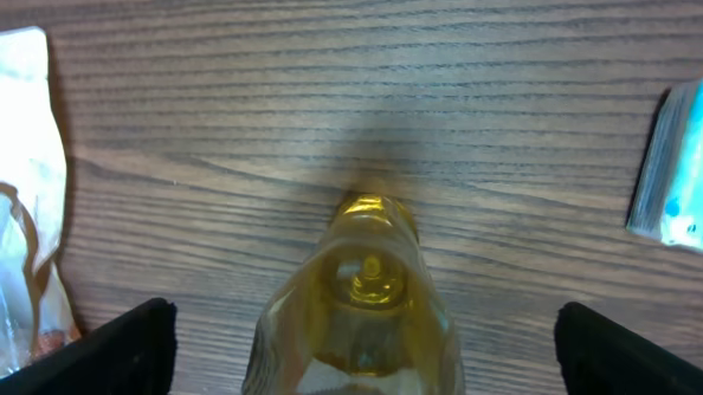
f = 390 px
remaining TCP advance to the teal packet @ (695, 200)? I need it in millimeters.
76 millimeters more.
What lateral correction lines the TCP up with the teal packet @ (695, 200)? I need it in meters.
Approximately 0.139 meters to the right.
